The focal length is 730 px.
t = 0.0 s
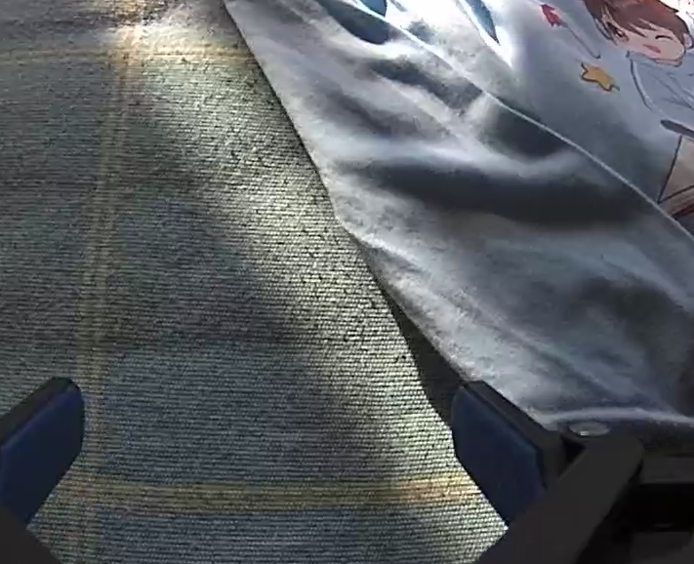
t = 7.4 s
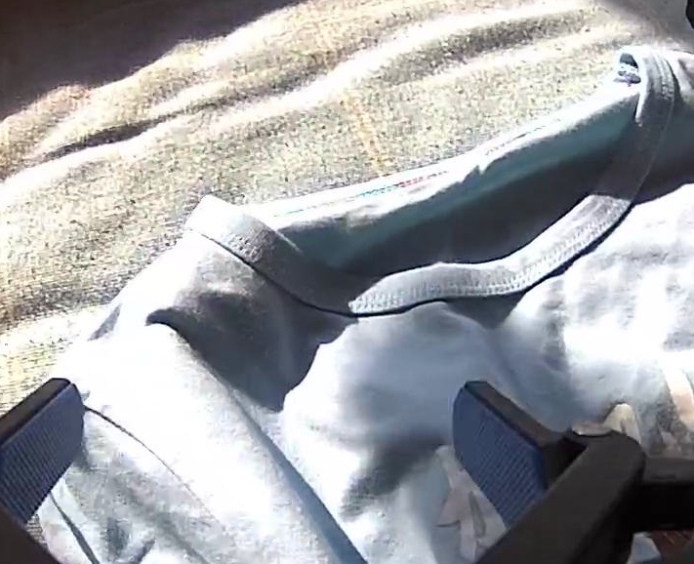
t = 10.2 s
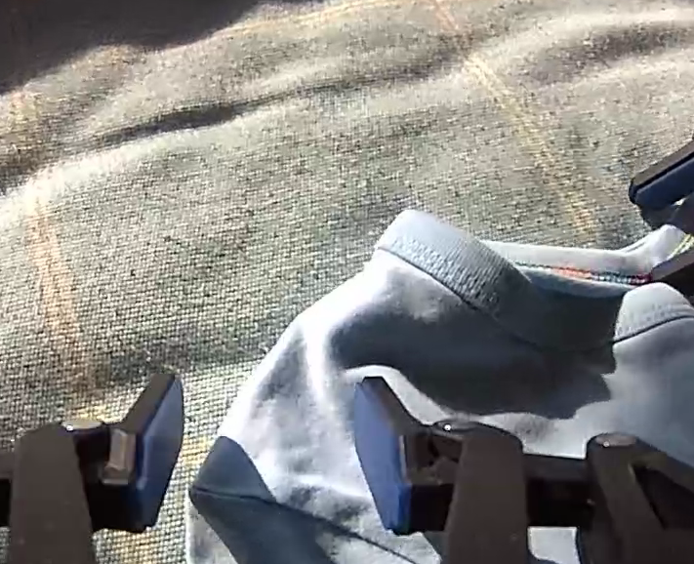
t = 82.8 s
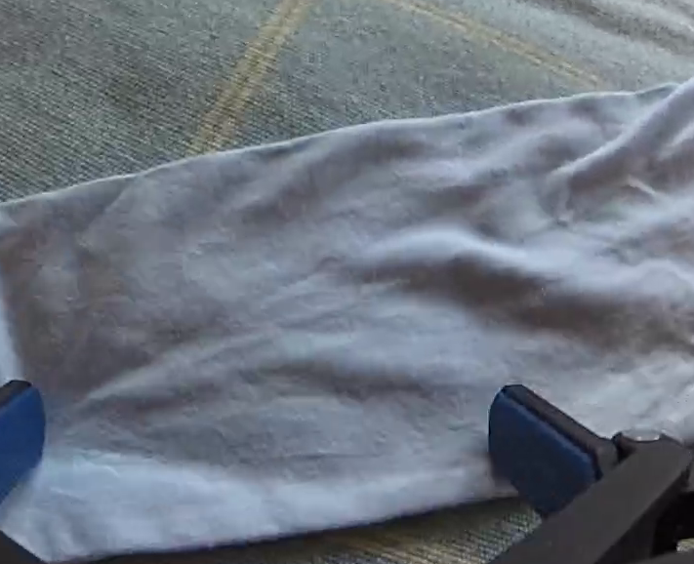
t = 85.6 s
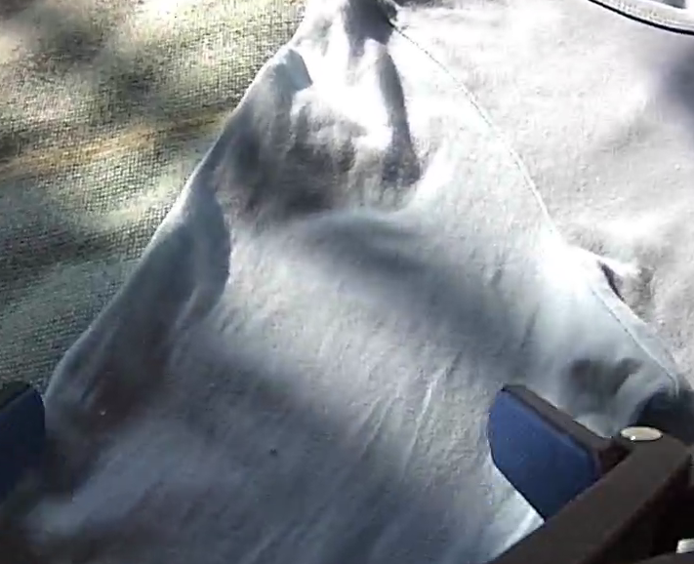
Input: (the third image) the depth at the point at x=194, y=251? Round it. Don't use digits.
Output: Twenty centimetres
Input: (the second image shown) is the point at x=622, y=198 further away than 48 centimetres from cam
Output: Nope
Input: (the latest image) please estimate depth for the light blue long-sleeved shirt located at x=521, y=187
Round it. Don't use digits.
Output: Twenty-two centimetres
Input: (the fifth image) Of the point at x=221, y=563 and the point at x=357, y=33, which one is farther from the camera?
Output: The point at x=357, y=33
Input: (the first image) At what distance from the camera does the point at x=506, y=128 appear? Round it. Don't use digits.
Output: Twenty centimetres
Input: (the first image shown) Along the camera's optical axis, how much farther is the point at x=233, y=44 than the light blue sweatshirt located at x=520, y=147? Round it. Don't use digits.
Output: Five centimetres
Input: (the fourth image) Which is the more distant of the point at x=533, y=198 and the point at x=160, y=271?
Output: The point at x=533, y=198
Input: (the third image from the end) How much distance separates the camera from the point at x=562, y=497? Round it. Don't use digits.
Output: Ten centimetres
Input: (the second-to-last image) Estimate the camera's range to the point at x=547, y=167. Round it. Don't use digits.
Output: Nineteen centimetres
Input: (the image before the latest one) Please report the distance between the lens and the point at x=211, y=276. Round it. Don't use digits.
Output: Sixteen centimetres
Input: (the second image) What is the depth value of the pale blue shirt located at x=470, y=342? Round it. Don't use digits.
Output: Twenty-three centimetres
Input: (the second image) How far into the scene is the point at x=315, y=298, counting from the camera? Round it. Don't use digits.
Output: Twenty-five centimetres
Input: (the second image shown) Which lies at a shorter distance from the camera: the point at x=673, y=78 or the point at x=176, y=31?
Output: The point at x=673, y=78
